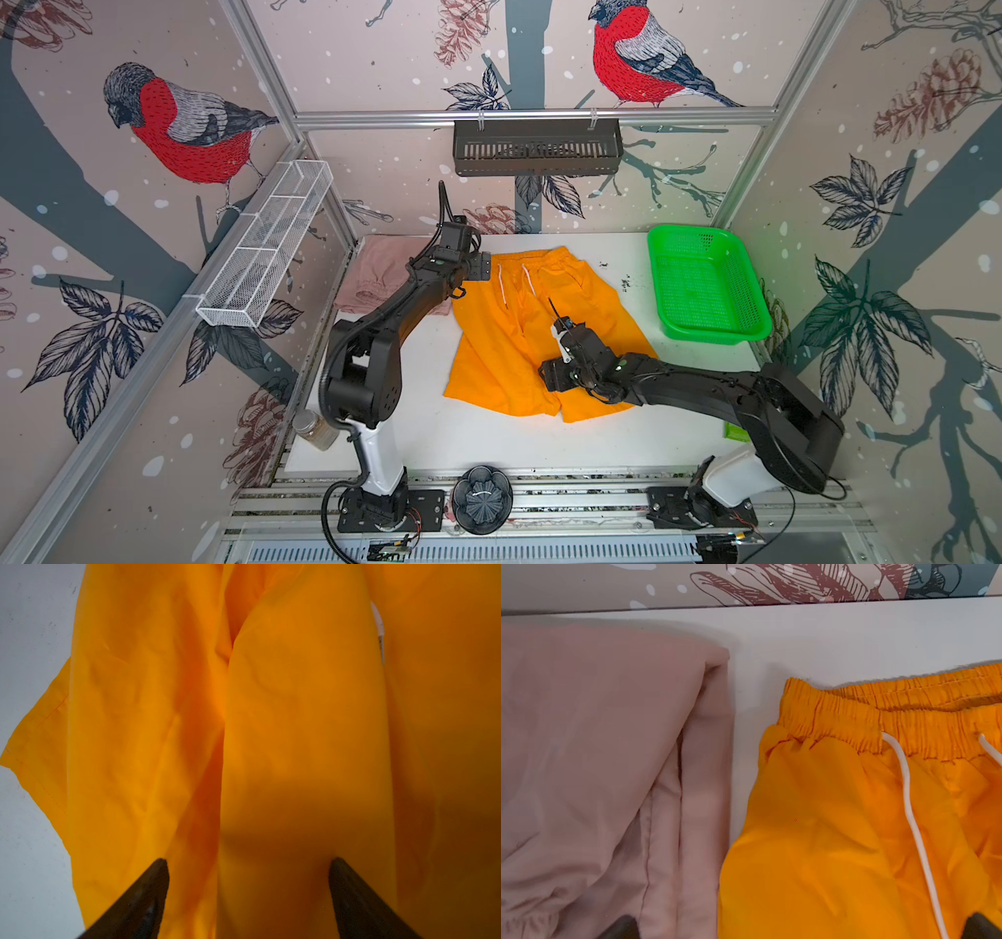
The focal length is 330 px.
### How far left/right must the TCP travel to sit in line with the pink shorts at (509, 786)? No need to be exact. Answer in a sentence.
Seen from the wrist camera, the pink shorts at (509, 786) is offset from the fingertips by 8 in left.

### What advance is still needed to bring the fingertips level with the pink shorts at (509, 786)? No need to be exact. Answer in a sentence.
Looking down the gripper's axis, the fingertips are behind the pink shorts at (509, 786) by 5 in.

